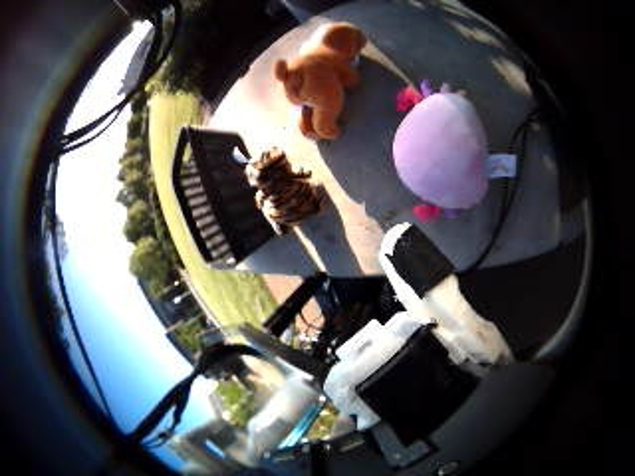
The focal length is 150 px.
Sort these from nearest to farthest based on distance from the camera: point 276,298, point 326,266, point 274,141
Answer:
point 274,141, point 326,266, point 276,298

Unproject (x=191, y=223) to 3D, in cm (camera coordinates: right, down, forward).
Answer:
(-42.4, -3.7, 42.0)

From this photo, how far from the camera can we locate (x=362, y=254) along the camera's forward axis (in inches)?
11.68

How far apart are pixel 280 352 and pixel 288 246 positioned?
287 mm

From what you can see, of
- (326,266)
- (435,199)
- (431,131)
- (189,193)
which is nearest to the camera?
(431,131)

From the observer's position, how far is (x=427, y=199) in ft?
0.492

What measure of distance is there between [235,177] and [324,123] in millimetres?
228

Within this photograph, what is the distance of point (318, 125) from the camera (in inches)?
7.31

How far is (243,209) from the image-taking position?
30.7 cm

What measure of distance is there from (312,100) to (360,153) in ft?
0.351

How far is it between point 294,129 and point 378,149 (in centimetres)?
16.0

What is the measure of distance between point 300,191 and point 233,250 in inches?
6.77

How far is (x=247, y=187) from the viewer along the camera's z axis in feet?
1.065

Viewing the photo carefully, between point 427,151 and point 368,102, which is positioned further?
point 368,102

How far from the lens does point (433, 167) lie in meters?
0.111

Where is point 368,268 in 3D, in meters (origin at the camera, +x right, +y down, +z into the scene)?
(0.109, 0.073, 0.304)

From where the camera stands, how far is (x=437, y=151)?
99 mm

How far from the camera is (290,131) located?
256 mm

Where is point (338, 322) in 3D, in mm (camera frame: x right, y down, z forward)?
(74, 297, 460)

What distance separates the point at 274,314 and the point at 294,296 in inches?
3.52

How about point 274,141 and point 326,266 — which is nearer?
point 274,141

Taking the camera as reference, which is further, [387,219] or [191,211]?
[191,211]

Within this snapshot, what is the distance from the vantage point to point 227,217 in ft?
0.889
